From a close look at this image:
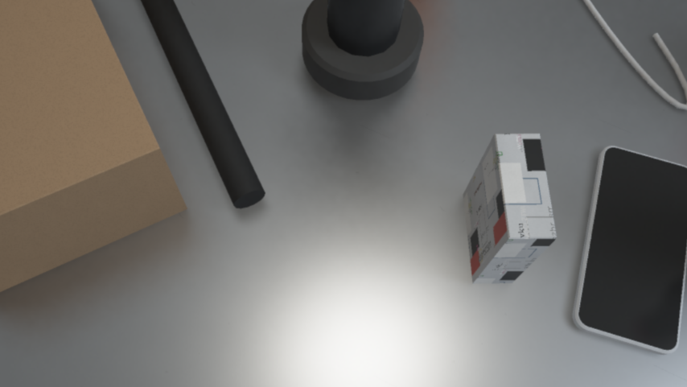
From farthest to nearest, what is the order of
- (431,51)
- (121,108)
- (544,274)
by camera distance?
(431,51), (544,274), (121,108)

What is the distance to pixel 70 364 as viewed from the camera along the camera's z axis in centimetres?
44.9

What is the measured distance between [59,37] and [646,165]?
436 mm

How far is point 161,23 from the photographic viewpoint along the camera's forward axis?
0.534 metres

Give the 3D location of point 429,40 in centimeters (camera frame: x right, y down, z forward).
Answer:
(7.3, -13.0, 56.7)

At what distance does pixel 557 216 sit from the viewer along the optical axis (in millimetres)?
507

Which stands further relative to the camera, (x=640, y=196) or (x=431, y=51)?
(x=431, y=51)

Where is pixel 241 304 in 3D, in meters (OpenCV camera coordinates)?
(-0.072, 0.078, 0.470)

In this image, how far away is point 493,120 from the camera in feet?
1.768

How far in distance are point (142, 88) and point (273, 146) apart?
11.9 centimetres

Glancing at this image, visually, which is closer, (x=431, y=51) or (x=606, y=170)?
(x=606, y=170)

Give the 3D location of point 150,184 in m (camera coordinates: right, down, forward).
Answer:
(-0.127, -0.006, 0.439)

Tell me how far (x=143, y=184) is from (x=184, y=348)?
0.116m

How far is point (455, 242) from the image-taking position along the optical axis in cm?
49.6

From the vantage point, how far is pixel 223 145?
0.491 m

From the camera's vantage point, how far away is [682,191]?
51.1cm

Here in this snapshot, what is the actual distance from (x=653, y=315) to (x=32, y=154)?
1.396ft

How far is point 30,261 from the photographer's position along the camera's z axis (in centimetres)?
44.9

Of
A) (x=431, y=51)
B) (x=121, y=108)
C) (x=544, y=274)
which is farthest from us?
(x=431, y=51)

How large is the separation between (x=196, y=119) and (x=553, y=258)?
0.941 ft

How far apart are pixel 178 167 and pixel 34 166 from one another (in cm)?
12.7

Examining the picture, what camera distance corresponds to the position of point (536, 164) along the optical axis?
0.414 metres
